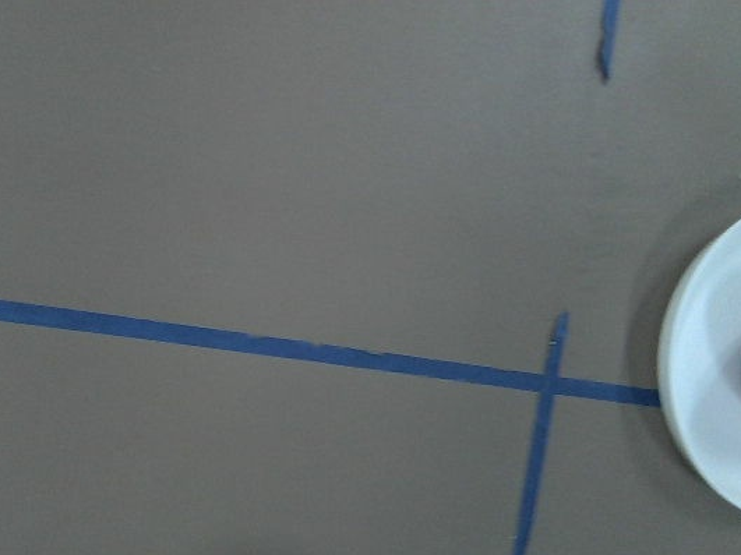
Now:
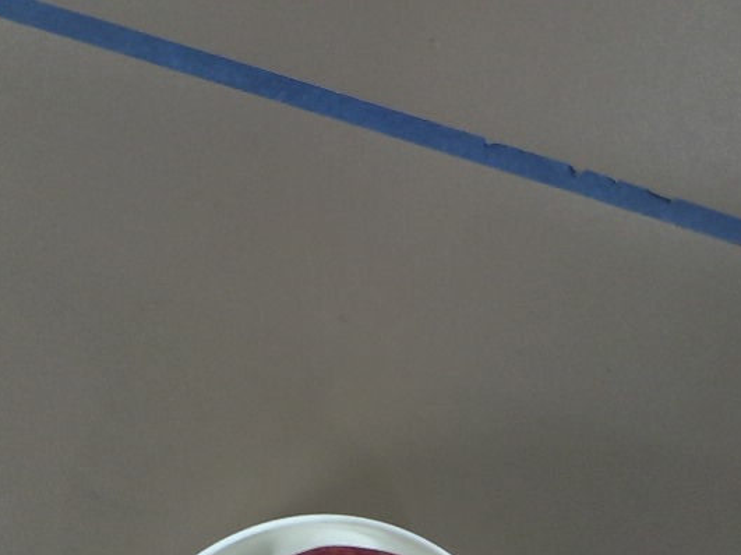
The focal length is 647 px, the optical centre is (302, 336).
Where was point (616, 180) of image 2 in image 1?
[315, 346]
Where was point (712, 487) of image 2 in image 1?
[399, 542]
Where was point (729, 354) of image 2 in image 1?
[403, 453]
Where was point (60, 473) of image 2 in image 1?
out of view
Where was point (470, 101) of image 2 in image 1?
[204, 304]
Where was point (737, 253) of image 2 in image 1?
[403, 382]
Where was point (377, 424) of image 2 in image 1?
[168, 548]
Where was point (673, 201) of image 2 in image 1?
[356, 354]
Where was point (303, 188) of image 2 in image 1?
[87, 391]
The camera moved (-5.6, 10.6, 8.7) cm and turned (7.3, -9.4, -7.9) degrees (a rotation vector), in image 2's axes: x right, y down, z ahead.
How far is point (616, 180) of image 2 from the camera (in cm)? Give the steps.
Match in image 1: (315, 346)
Lens distortion: small
Without the rotation = (315, 346) rotated by (-7.3, 9.4, 7.9) degrees = (416, 439)
Shift in y = 439 - 180 = 259 px
Pixels from centre = 439 - 336 = 103 px
Depth = (focal length · move down - pixels from centre · move ahead) / shift = (647 · 10.6 - 103 · 8.7) / 259 = (6858.2 - 896.1) / 259 = 5962.1 / 259 = 23.0 cm
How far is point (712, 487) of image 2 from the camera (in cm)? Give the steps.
Match in image 1: (399, 542)
Lens distortion: small
Without the rotation = (399, 542) rotated by (-7.3, 9.4, 7.9) degrees = (481, 667)
Shift in x = 481 - 712 = -231 px
Pixels from centre = 481 - 302 = 179 px
Depth = (focal length · move right - pixels from centre · move ahead) / shift = (647 · (-5.6) - 179 · 8.7) / (-231) = (-3623.2 - 1557.3) / (-231) = -5180.5 / (-231) = 22.4 cm
